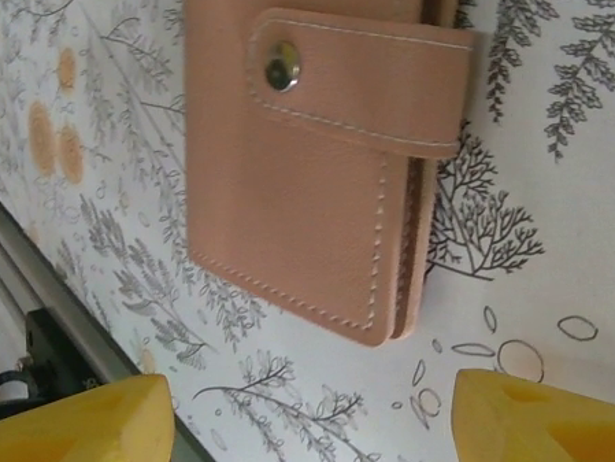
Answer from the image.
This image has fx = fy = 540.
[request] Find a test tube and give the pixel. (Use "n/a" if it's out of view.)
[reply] n/a
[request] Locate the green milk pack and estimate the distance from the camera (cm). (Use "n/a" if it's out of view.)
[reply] n/a
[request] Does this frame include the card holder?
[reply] Yes
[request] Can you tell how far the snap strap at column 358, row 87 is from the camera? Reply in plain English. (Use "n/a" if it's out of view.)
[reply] The snap strap at column 358, row 87 sits 9.7 cm from the camera.
